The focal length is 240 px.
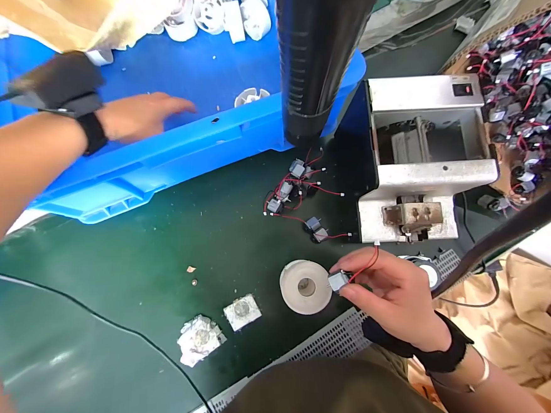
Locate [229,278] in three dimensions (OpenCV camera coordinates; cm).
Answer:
(-7.1, 11.1, 36.1)

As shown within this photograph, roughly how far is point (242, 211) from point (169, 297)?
0.553 ft

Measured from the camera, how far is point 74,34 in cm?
28.8

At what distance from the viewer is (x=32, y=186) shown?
0.679ft

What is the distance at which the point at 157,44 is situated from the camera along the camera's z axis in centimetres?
42.6

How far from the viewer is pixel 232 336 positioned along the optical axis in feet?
1.13

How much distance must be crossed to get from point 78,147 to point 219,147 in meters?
0.17

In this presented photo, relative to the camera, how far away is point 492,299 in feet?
2.29

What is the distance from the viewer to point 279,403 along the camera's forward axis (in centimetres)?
21.9

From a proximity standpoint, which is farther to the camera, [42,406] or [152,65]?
[152,65]

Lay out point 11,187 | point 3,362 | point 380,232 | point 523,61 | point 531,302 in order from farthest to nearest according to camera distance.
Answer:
point 531,302 > point 523,61 > point 3,362 > point 380,232 > point 11,187

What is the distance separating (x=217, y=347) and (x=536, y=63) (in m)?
0.64

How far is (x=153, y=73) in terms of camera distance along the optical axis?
42.9 cm

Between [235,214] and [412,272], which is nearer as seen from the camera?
[412,272]

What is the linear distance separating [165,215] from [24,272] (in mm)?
225

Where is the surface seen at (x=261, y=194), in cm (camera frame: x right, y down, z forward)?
(-2.4, -1.9, 38.4)

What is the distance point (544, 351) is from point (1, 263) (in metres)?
1.21

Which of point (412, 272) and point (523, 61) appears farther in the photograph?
point (523, 61)

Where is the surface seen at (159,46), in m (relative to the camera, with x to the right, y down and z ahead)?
(-0.210, -0.288, 0.425)

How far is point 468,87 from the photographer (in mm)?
254

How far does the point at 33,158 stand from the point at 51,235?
232mm

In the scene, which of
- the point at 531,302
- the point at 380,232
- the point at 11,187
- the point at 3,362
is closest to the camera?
the point at 11,187

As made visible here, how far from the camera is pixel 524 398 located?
0.25 meters
